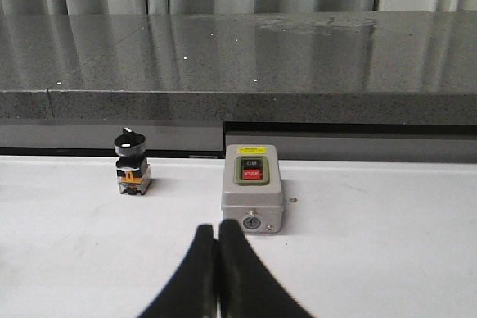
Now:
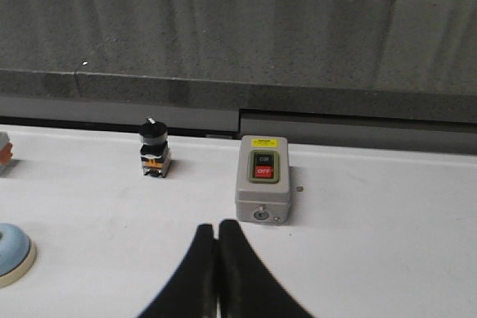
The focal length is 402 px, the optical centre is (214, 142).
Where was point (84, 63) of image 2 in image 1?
[59, 83]
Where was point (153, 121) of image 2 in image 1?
[129, 130]
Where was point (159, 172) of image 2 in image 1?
[138, 189]
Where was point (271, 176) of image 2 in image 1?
[260, 178]
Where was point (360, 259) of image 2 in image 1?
[368, 264]
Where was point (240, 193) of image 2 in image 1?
[228, 197]
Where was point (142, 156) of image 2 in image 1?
[118, 170]
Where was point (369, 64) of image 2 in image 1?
[354, 75]
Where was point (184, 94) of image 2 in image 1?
[164, 108]
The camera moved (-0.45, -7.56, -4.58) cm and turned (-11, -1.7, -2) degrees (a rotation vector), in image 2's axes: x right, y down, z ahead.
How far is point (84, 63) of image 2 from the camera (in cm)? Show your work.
Same point in image 1: (59, 83)
Lens distortion: small
Without the rotation = (59, 83) rotated by (11, 1.7, 2) degrees = (69, -4)
Disparity in y = -4 - 63 = -67 px
Pixels from centre = -4 - 142 = -146 px
Depth = (focal length * move down - pixels from centre * move ahead) / disparity = (402 * (-7.56) - (-146) * (-4.58)) / (-67) = (-3039.12 - 668.68) / (-67) = -3707.8 / (-67) = 55.3 cm
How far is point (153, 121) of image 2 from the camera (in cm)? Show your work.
Same point in image 1: (129, 130)
Lens distortion: small
Without the rotation = (129, 130) rotated by (11, 1.7, 2) degrees = (141, 49)
Disparity in y = 49 - 121 = -72 px
Pixels from centre = 49 - 142 = -93 px
Depth = (focal length * move down - pixels from centre * move ahead) / disparity = (402 * (-7.56) - (-93) * (-4.58)) / (-72) = (-3039.12 - 425.94) / (-72) = -3465.06 / (-72) = 48.1 cm
